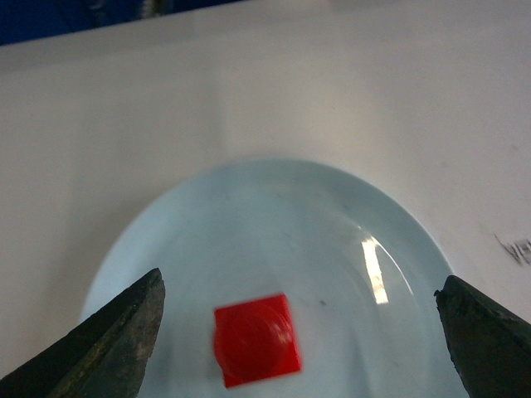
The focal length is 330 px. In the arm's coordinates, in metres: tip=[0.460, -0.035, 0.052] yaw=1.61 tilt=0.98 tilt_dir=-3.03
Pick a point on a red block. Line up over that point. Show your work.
Red block: at (255, 338)
Going straight down, the gripper lands at: (305, 316)
Error right in the picture ≈ -0.018 m
Error up in the picture ≈ -0.015 m
Picture right, in the arm's axes = (cos(yaw), sin(yaw)) = (cos(1.61), sin(1.61)) = (-0.039, 0.999)
Picture up, in the arm's axes = (-sin(yaw), cos(yaw)) = (-0.999, -0.039)
Move = error right × picture right + error up × picture up = -0.018 × (-0.039, 0.999) + (-0.015) × (-0.999, -0.039) = (0.016, -0.017) m
Target = tip + move = (0.460, -0.035) + (0.016, -0.017) = (0.476, -0.052) m
Distance to move = √(0.016² + (-0.017)²) = 0.023 m
Lined up before the move (within 0.02 m)? 0.023 ≥ 0.02, so no
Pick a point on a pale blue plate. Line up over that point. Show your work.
Pale blue plate: at (332, 224)
Going straight down, the gripper lands at: (305, 316)
Error right in the picture ≈ 0.016 m
Error up in the picture ≈ 0.048 m
Picture right, in the arm's axes = (cos(yaw), sin(yaw)) = (cos(1.61), sin(1.61)) = (-0.039, 0.999)
Picture up, in the arm's axes = (-sin(yaw), cos(yaw)) = (-0.999, -0.039)
Move = error right × picture right + error up × picture up = 0.016 × (-0.039, 0.999) + 0.048 × (-0.999, -0.039) = (-0.049, 0.014) m
Target = tip + move = (0.460, -0.035) + (-0.049, 0.014) = (0.411, -0.021) m
Distance to move = √((-0.049)² + 0.014²) = 0.051 m
Lined up before the move (within 0.02 m)? 0.051 ≥ 0.02, so no
